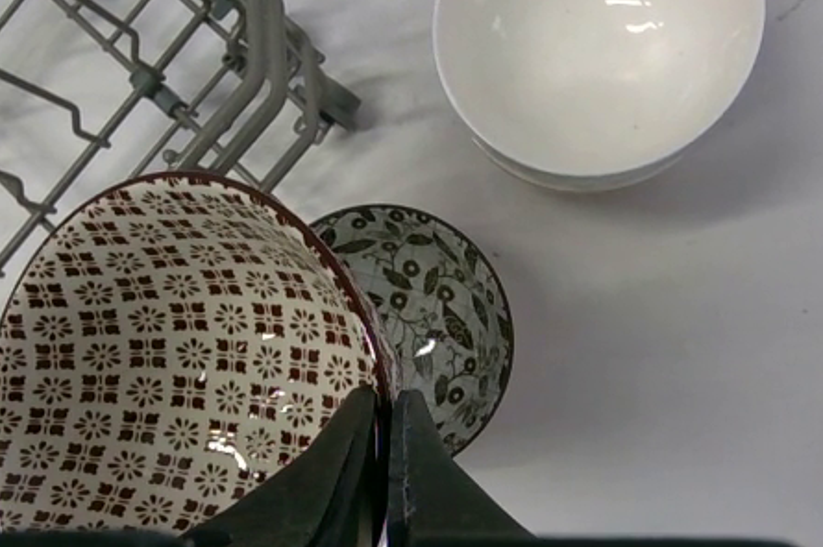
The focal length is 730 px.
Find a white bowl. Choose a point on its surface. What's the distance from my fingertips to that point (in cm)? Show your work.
Where the fingertips would meet: pixel (386, 405), depth ≈ 14.9 cm
White bowl: pixel (601, 4), depth ≈ 30.1 cm
Forward = object depth − fingertip depth = 30.1 − 14.9 = 15.2 cm
Right of the fingertips ≈ 8.4 cm
Down from the fingertips ≈ -14.7 cm
Straight-line distance = √(forward² + right² + down²) = √(15.2² + 8.4² + (-14.7)²) = 22.8 cm
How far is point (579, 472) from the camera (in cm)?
34.5
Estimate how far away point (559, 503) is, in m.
0.346
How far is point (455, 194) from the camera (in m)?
0.363
